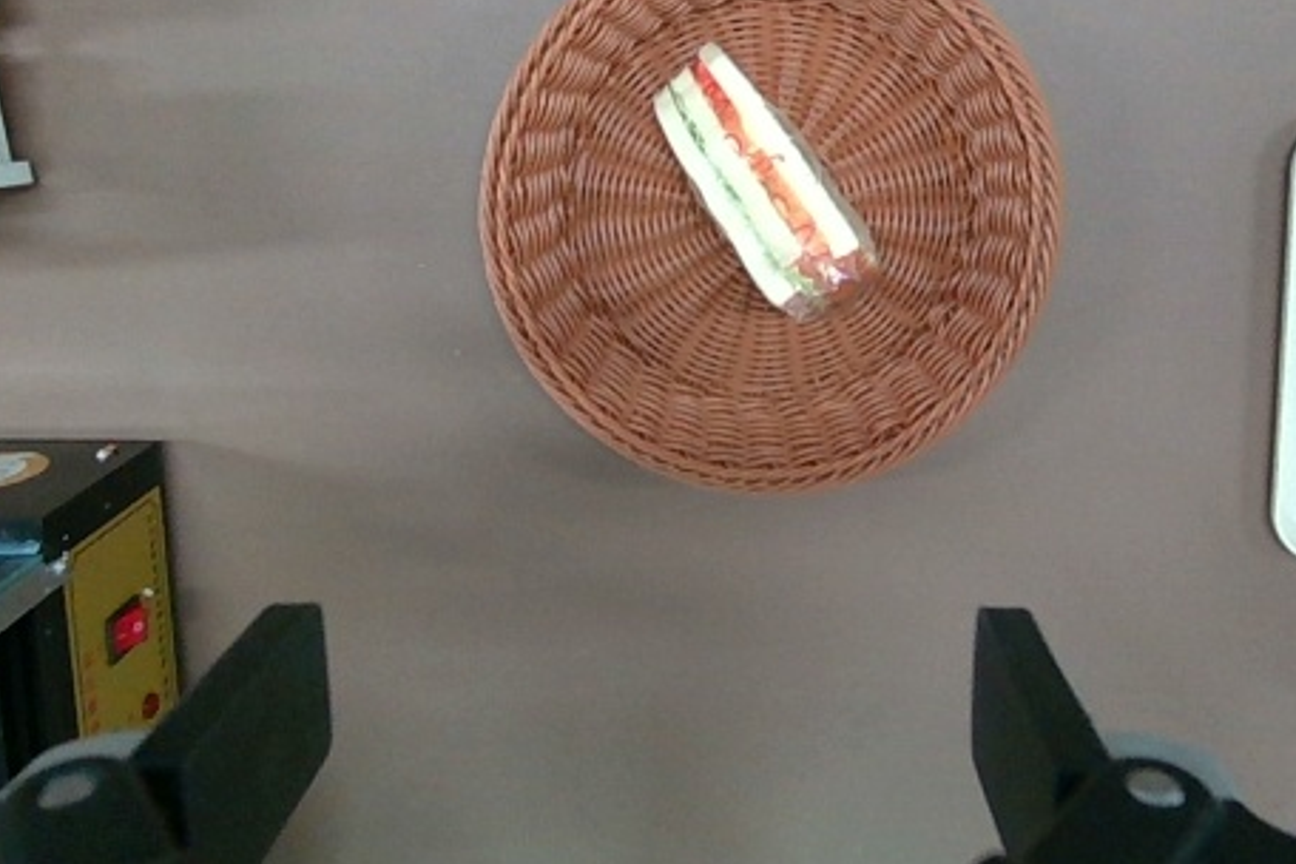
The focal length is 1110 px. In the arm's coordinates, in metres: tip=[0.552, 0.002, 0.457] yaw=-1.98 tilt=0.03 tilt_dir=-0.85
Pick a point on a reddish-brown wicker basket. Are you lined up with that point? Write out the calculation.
Reddish-brown wicker basket: pixel (589, 316)
Spot straight below the gripper: (704, 253)
Error right in the picture ≈ -0.063 m
Error up in the picture ≈ -0.033 m
Picture right, in the arm's axes = (cos(yaw), sin(yaw)) = (cos(-1.98), sin(-1.98)) = (-0.398, -0.917)
Picture up, in the arm's axes = (-sin(yaw), cos(yaw)) = (0.917, -0.398)
Move = error right × picture right + error up × picture up = -0.063 × (-0.398, -0.917) + (-0.033) × (0.917, -0.398) = (-0.005, 0.071) m
Goal = tip + move = (0.552, 0.002) + (-0.005, 0.071) = (0.547, 0.073) m
Distance to move = √((-0.005)² + 0.071²) = 0.071 m
Lined up (within 0.02 m)? 0.071 ≥ 0.02, so no
